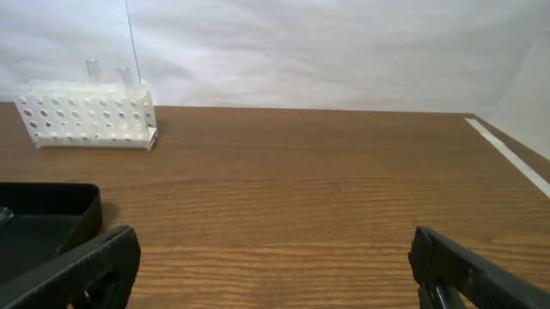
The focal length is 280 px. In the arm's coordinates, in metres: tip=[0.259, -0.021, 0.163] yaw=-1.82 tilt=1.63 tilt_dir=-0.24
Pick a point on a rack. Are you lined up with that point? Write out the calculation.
Rack: at (87, 116)
Where the gripper would land if lowered vertically: below the picture
Error right in the picture ≈ -0.298 m
Error up in the picture ≈ 0.301 m
Picture right, in the arm's axes = (cos(yaw), sin(yaw)) = (cos(-1.82), sin(-1.82)) = (-0.247, -0.969)
Picture up, in the arm's axes = (-sin(yaw), cos(yaw)) = (0.969, -0.247)
Move = error right × picture right + error up × picture up = -0.298 × (-0.247, -0.969) + 0.301 × (0.969, -0.247) = (0.365, 0.214) m
Goal = tip + move = (0.259, -0.021) + (0.365, 0.214) = (0.624, 0.193) m
Length of the move = √(0.365² + 0.214²) = 0.423 m
Lined up (within 0.02 m)? 0.423 ≥ 0.02, so no
